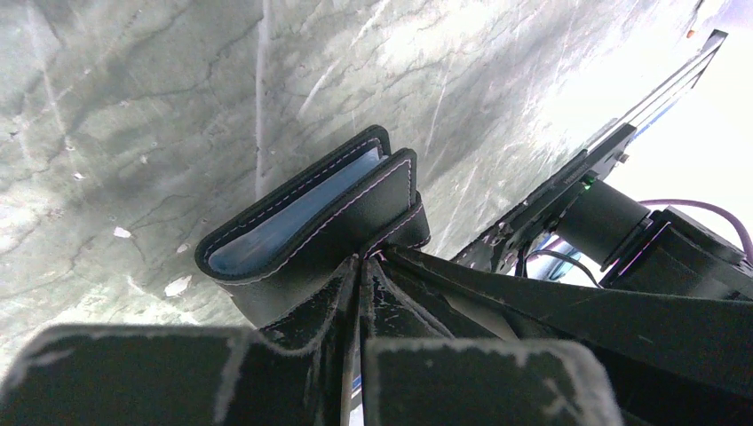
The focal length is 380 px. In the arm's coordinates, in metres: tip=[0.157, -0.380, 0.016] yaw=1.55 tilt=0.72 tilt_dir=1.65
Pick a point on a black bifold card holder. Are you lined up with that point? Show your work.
Black bifold card holder: pixel (346, 209)
Where the gripper would land if it went straight down: (335, 236)
Offset right in the picture ≈ -0.007 m, ignoring height (the point only appears right of the landing spot because of the viewpoint)
Offset up in the picture ≈ 0.035 m
Picture right, in the arm's axes = (cos(yaw), sin(yaw)) = (cos(1.55), sin(1.55)) = (0.021, 1.000)
Picture up, in the arm's axes = (-sin(yaw), cos(yaw)) = (-1.000, 0.021)
Move = offset right * picture right + offset up * picture up = -0.007 * (0.021, 1.000) + 0.035 * (-1.000, 0.021) = (-0.035, -0.006) m
Goal = tip + move = (0.157, -0.380) + (-0.035, -0.006) = (0.122, -0.386) m
Distance to move = sqrt((-0.035)^2 + (-0.006)^2) = 0.036 m
Lined up (within 0.02 m)? 0.036 >= 0.02, so no
